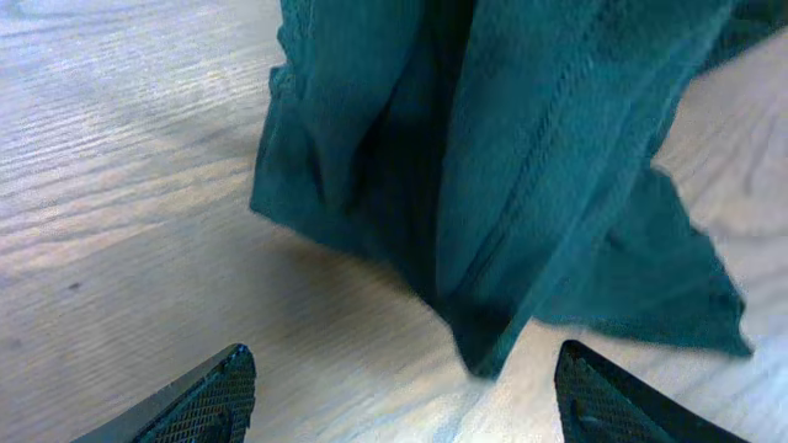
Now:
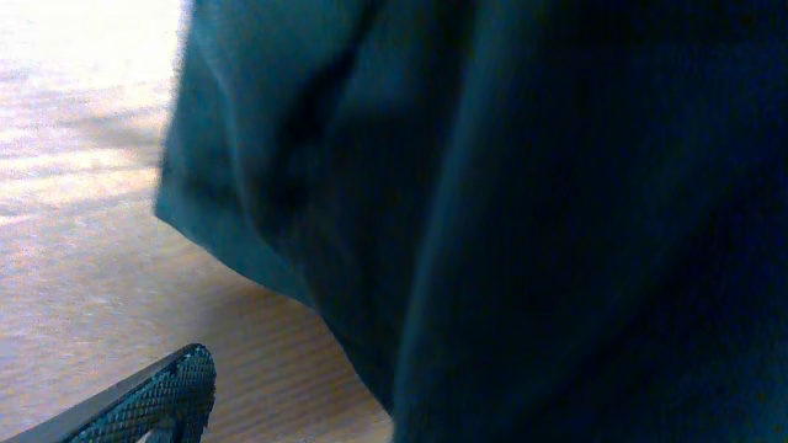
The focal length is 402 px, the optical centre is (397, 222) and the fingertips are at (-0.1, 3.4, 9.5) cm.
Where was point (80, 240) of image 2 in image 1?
[202, 234]
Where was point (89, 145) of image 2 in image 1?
[191, 166]
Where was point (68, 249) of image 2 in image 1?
[196, 241]
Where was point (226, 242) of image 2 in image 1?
[309, 222]
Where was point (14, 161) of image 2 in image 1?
[143, 185]
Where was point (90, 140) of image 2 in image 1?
[192, 162]
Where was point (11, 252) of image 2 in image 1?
[160, 248]
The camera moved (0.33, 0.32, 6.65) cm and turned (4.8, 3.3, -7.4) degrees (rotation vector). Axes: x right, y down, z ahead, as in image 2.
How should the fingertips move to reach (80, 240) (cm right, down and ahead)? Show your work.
In image 1: (202, 234)
Lens distortion: small
With the camera's turn undone = (202, 234) rotated by (-4.8, -3.3, 7.4) degrees = (170, 241)
Disparity in x = 170 - 80 = 90 px
Pixels from centre = 170 - 397 = -227 px
Depth = (focal length * move right - pixels from centre * move ahead) / disparity = (402 * 0.33 - (-227) * 6.65) / 90 = (132.66 - (-1509.55)) / 90 = 1642.21 / 90 = 18.2 cm
Right of the camera ≈ -14.6 cm
Down from the camera ≈ 0.8 cm
Offset = (right, down, depth) - fingertips = (-14.6, 0.8, 18.2) - (-0.1, 3.4, 9.5) = (-14.5, -2.6, 8.7) cm
Between the fingers? no
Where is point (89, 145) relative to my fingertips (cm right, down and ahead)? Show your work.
In image 1: (191, 166)
Lens distortion: small
With the camera's turn undone = (191, 166) rotated by (-4.8, -3.3, 7.4) degrees = (170, 171)
Disparity in x = 170 - 89 = 81 px
Pixels from centre = 170 - 397 = -227 px
Depth = (focal length * move right - pixels from centre * move ahead) / disparity = (402 * 0.33 - (-227) * 6.65) / 81 = (132.66 - (-1509.55)) / 81 = 1642.21 / 81 = 20.3 cm
Right of the camera ≈ -15.8 cm
Down from the camera ≈ -3.9 cm
Offset = (right, down, depth) - fingertips = (-15.8, -3.9, 20.3) - (-0.1, 3.4, 9.5) = (-15.7, -7.3, 10.8) cm
Between the fingers? no
